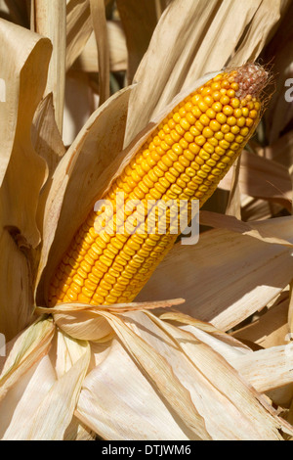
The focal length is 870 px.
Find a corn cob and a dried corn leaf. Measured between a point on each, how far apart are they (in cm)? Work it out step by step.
Corn cob: at (164, 179), depth ~ 49.6 cm
Dried corn leaf: at (82, 177), depth ~ 53.0 cm
Gap in the image plane ~ 4.9 cm
Depth gap = 53.0 - 49.6 = 3.4 cm
Total distance = sqrt(gap in the image plane**2 + depth gap**2) = sqrt(4.9**2 + 3.4**2) = 6.0 cm
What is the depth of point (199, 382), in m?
0.505
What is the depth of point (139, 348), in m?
0.489
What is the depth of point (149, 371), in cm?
48.5
